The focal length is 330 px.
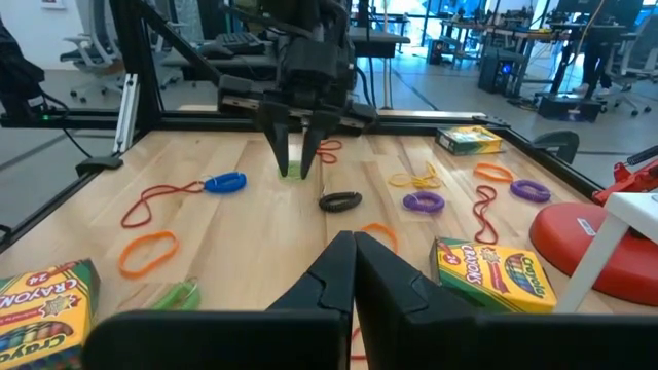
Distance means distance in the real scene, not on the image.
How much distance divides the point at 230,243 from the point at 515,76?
463.2 centimetres

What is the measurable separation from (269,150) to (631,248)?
501 mm

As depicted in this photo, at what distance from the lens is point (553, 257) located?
352mm

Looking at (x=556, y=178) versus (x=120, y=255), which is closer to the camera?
(x=120, y=255)

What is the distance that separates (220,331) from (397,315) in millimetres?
37

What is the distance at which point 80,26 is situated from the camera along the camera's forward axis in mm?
3794

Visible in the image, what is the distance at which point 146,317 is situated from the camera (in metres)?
0.04

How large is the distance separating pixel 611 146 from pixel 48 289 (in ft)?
12.66

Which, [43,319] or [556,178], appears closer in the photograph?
[43,319]

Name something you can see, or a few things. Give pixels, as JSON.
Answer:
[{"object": "green rubber band", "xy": [296, 168]}]

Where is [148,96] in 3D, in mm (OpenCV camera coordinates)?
(-339, -173, 632)

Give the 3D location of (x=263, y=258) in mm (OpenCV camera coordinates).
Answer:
(-65, 74, 346)

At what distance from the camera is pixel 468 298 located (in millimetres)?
285

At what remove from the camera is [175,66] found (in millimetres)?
974

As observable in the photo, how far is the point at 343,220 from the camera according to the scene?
0.41 meters

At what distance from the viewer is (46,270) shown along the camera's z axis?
280 millimetres

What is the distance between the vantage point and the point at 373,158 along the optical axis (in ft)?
1.90

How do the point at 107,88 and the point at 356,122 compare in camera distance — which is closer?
the point at 356,122
